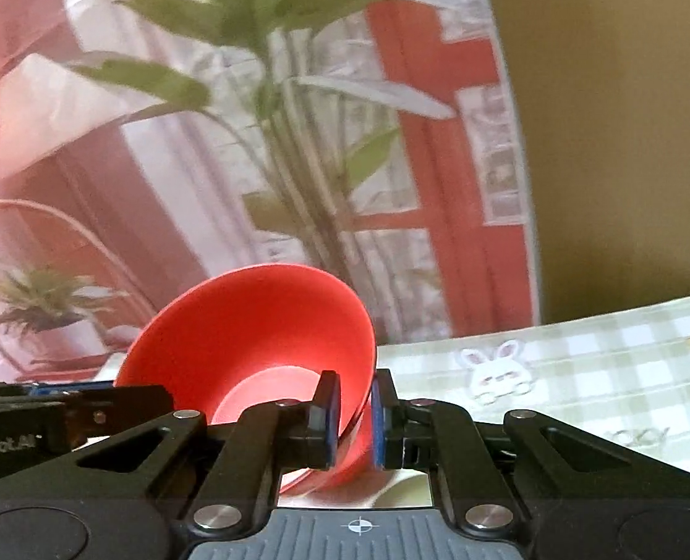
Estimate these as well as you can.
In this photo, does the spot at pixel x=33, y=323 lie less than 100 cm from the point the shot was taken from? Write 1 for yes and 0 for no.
1

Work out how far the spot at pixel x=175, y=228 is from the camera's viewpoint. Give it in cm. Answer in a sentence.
The camera is separated from the spot at pixel x=175, y=228 by 53.8 cm.

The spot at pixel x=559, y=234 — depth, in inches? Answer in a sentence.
The camera is separated from the spot at pixel x=559, y=234 by 18.8 in.

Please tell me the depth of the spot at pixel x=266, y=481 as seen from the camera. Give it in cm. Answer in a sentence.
From where the picture was taken, the spot at pixel x=266, y=481 is about 6.6 cm away.

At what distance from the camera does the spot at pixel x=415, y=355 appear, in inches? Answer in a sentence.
The estimated depth of the spot at pixel x=415, y=355 from the camera is 21.0 in.

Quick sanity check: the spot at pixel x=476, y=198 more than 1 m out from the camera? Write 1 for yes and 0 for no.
0

